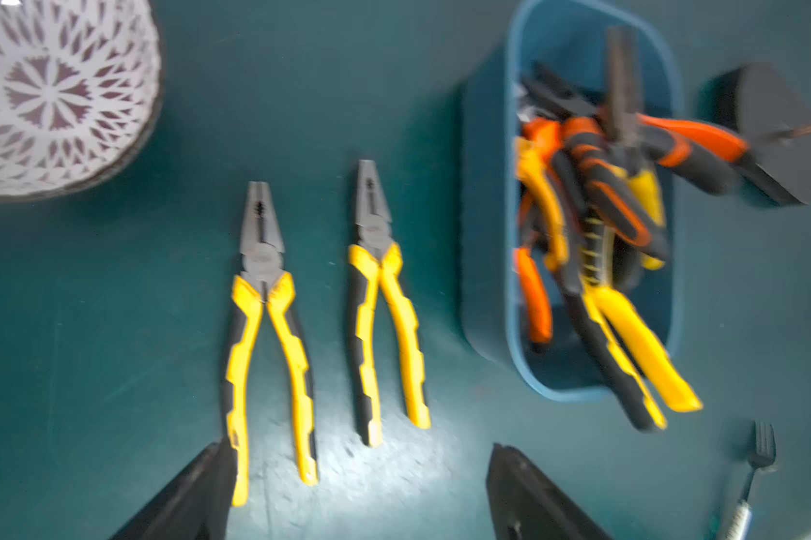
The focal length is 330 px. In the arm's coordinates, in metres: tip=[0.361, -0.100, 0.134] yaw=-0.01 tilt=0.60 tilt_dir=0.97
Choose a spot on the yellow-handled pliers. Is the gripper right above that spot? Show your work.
Yellow-handled pliers: pixel (262, 285)
Where the gripper would land: (298, 372)
Gap right in the picture ≈ -0.020 m
Gap up in the picture ≈ 0.050 m
Picture right, in the arm's axes = (cos(yaw), sin(yaw)) = (cos(-0.01), sin(-0.01)) = (1.000, -0.010)
Picture up, in the arm's axes = (-sin(yaw), cos(yaw)) = (0.010, 1.000)
Move = gap right * picture right + gap up * picture up = -0.020 * (1.000, -0.010) + 0.050 * (0.010, 1.000) = (-0.019, 0.050) m
New position = tip + move = (0.361, -0.100) + (-0.019, 0.050) = (0.342, -0.050) m
Length of the move = sqrt((-0.019)^2 + 0.050^2) = 0.053 m
Lined up (within 0.02 m)? 0.053 >= 0.02, so no
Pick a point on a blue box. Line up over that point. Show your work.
Blue box: pixel (556, 33)
Where the gripper would land: (298, 372)
Gap right in the picture ≈ 0.177 m
Gap up in the picture ≈ 0.217 m
Picture right, in the arm's axes = (cos(yaw), sin(yaw)) = (cos(-0.01), sin(-0.01)) = (1.000, -0.010)
Picture up, in the arm's axes = (-sin(yaw), cos(yaw)) = (0.010, 1.000)
Move = gap right * picture right + gap up * picture up = 0.177 * (1.000, -0.010) + 0.217 * (0.010, 1.000) = (0.179, 0.215) m
New position = tip + move = (0.361, -0.100) + (0.179, 0.215) = (0.540, 0.115) m
Length of the move = sqrt(0.179^2 + 0.215^2) = 0.280 m
Lined up before moving (within 0.02 m)? 0.280 >= 0.02, so no
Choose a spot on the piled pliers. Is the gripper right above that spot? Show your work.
Piled pliers: pixel (595, 148)
Where the gripper would land: (298, 372)
Gap right in the picture ≈ 0.182 m
Gap up in the picture ≈ 0.132 m
Picture right, in the arm's axes = (cos(yaw), sin(yaw)) = (cos(-0.01), sin(-0.01)) = (1.000, -0.010)
Picture up, in the arm's axes = (-sin(yaw), cos(yaw)) = (0.010, 1.000)
Move = gap right * picture right + gap up * picture up = 0.182 * (1.000, -0.010) + 0.132 * (0.010, 1.000) = (0.183, 0.130) m
New position = tip + move = (0.361, -0.100) + (0.183, 0.130) = (0.544, 0.030) m
Length of the move = sqrt(0.183^2 + 0.130^2) = 0.224 m
Lined up (within 0.02 m)? 0.224 >= 0.02, so no
